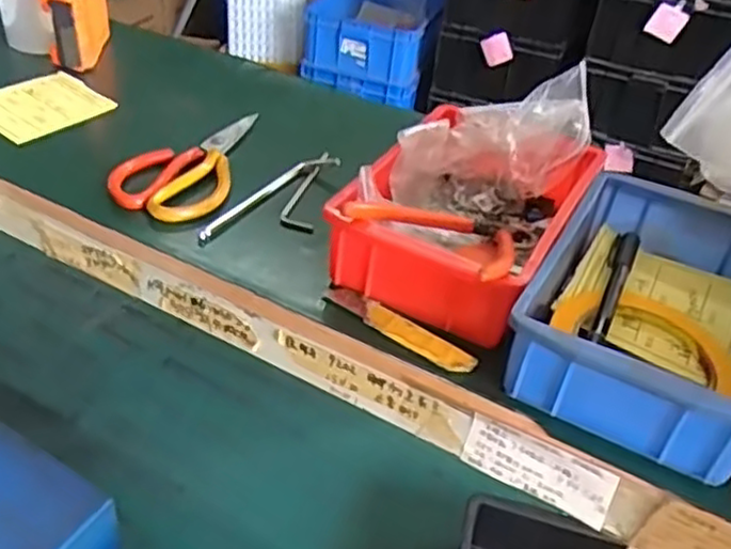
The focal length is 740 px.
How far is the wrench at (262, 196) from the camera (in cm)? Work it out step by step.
Opposite edges: (197, 241), (338, 157)
Real size across the view ≈ 12.4 cm
Apparent size = sqrt((338 - 197)^2 + (241 - 157)^2) = 164 px
Distance = focal length * real size / apparent size = 740 * 12.4 / 164 = 56.0 cm
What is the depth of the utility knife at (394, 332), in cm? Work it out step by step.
Opposite edges: (328, 289), (472, 370)
Real size across the view ≈ 10.2 cm
Apparent size = sqrt((472 - 328)^2 + (370 - 289)^2) = 165 px
Distance = focal length * real size / apparent size = 740 * 10.2 / 165 = 45.7 cm
